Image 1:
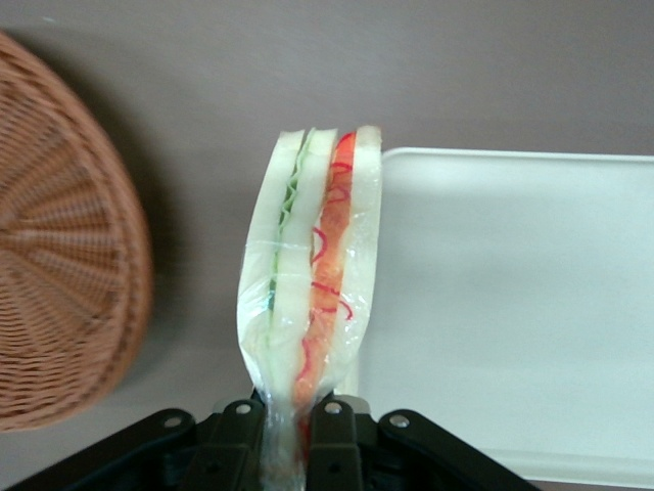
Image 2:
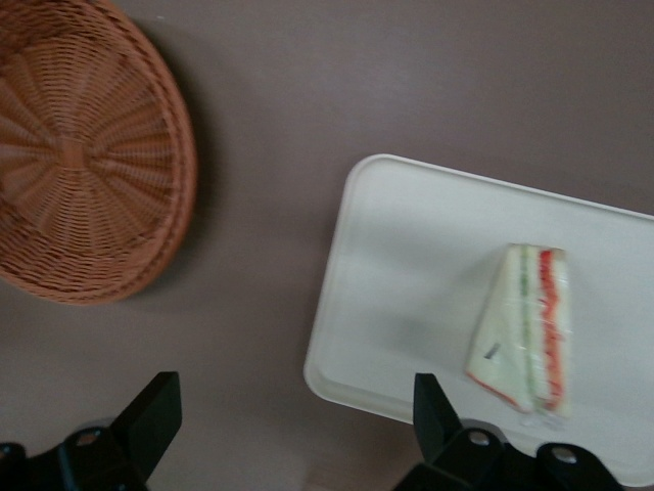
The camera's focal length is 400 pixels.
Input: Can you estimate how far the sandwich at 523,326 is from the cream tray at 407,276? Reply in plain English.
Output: The real-world distance between the cream tray at 407,276 and the sandwich at 523,326 is approximately 4.5 in.
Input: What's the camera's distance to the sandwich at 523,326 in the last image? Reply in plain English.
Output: The camera is separated from the sandwich at 523,326 in the last image by 14.3 in.
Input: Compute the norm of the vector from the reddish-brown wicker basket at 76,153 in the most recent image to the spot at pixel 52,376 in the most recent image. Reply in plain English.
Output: The segment joining the reddish-brown wicker basket at 76,153 in the most recent image and the spot at pixel 52,376 in the most recent image has a length of 11.4 in.
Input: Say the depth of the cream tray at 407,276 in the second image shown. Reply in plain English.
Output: The z-distance from the camera to the cream tray at 407,276 in the second image shown is 15.4 in.
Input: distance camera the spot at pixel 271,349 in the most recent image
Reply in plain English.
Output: Looking through the camera, the spot at pixel 271,349 in the most recent image is about 17.3 in away.
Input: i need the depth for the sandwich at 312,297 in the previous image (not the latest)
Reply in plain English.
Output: Along the camera's viewing axis, the sandwich at 312,297 in the previous image (not the latest) is 5.1 in out.
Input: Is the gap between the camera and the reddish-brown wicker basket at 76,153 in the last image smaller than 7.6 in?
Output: no
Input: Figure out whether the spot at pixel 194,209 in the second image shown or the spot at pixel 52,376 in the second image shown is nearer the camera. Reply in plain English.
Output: Between the spot at pixel 52,376 in the second image shown and the spot at pixel 194,209 in the second image shown, the one closer to the camera is the spot at pixel 194,209 in the second image shown.
